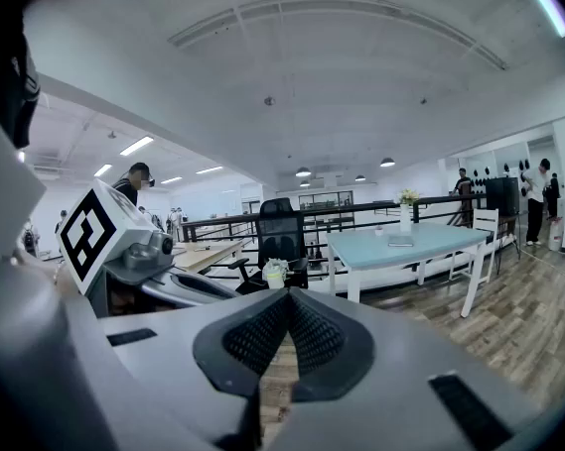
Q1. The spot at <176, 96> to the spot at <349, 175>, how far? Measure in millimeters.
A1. 6812mm

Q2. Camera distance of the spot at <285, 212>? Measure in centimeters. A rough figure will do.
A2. 143cm

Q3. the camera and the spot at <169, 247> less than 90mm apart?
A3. No

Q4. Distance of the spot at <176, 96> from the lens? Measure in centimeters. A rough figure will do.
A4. 136cm

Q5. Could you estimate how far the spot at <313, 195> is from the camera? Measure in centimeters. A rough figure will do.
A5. 703cm

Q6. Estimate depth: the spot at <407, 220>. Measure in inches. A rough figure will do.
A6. 41in

